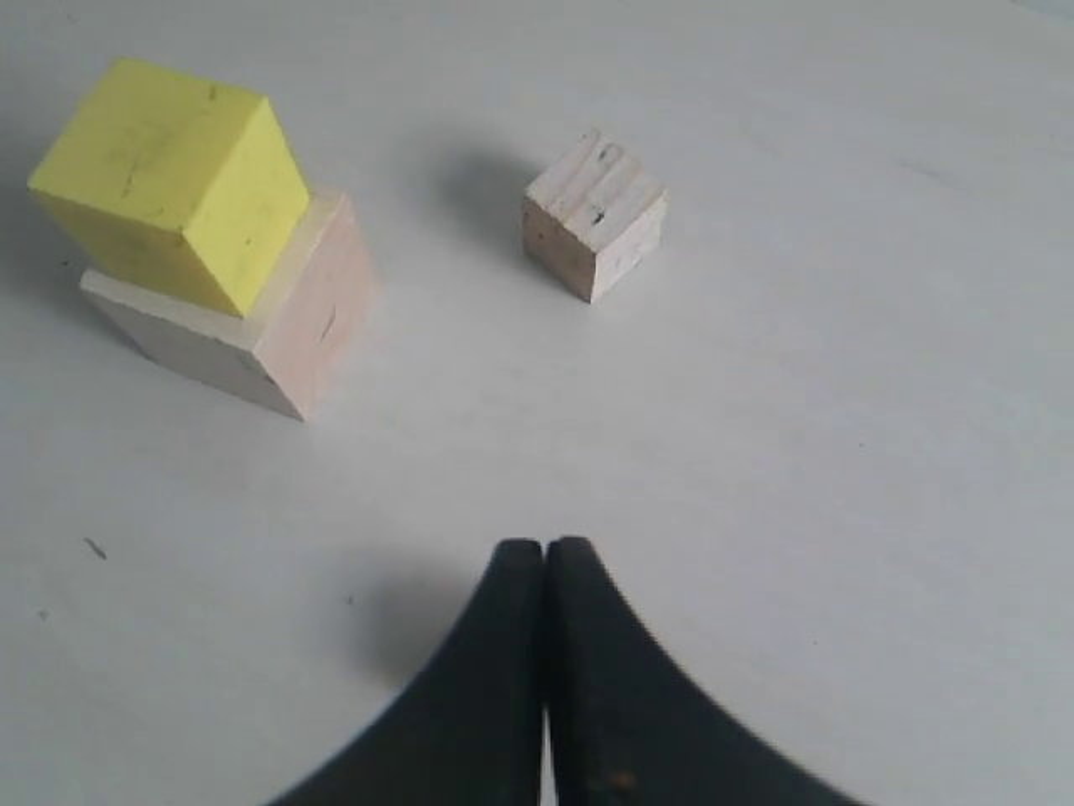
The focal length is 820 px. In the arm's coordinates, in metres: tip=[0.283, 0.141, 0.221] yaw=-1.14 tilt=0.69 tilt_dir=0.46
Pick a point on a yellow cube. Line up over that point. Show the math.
Yellow cube: at (173, 177)
Going straight down, the gripper lands at: (537, 637)
Offset right in the image ≈ -0.121 m
Offset up in the image ≈ 0.141 m
Image right, in the arm's axes = (cos(yaw), sin(yaw)) = (cos(-1.14), sin(-1.14)) = (0.418, -0.909)
Image up, in the arm's axes = (-sin(yaw), cos(yaw)) = (0.909, 0.418)
Move = offset right × image right + offset up × image up = -0.121 × (0.418, -0.909) + 0.141 × (0.909, 0.418) = (0.078, 0.169) m
New position = tip + move = (0.283, 0.141) + (0.078, 0.169) = (0.361, 0.310) m
Distance to move = √(0.078² + 0.169²) = 0.186 m
Lined up before the move (within 0.02 m)? 0.186 ≥ 0.02, so no
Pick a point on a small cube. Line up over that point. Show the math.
Small cube: at (594, 209)
Going straight down, the gripper lands at: (537, 637)
Offset right in the image ≈ 0.025 m
Offset up in the image ≈ 0.183 m
Image right, in the arm's axes = (cos(yaw), sin(yaw)) = (cos(-1.14), sin(-1.14)) = (0.418, -0.909)
Image up, in the arm's axes = (-sin(yaw), cos(yaw)) = (0.909, 0.418)
Move = offset right × image right + offset up × image up = 0.025 × (0.418, -0.909) + 0.183 × (0.909, 0.418) = (0.177, 0.054) m
New position = tip + move = (0.283, 0.141) + (0.177, 0.054) = (0.460, 0.195) m
Distance to move = √(0.177² + 0.054²) = 0.185 m
Lined up before the move (within 0.02 m)? 0.185 ≥ 0.02, so no
